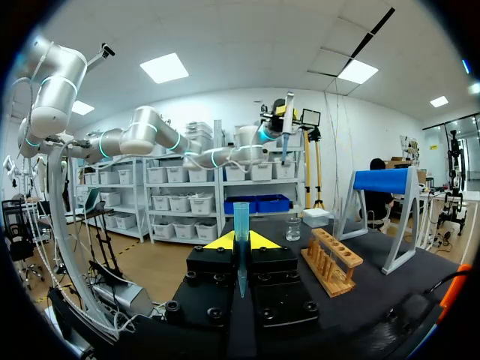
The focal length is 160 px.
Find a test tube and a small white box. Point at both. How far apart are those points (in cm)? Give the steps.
Test tube: at (241, 238), depth: about 10.8 cm
Small white box: at (260, 172), depth: about 197.4 cm
Offset in the image plane: about 23.2 cm
Depth offset = 197.4 - 10.8 = 186.6 cm
Total distance = sqrt(offset in the image plane^2 + depth offset^2) = sqrt(23.2^2 + 186.6^2) = 188.0 cm
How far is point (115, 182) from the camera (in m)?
2.302
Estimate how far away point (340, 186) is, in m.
2.507
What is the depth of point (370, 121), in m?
2.532
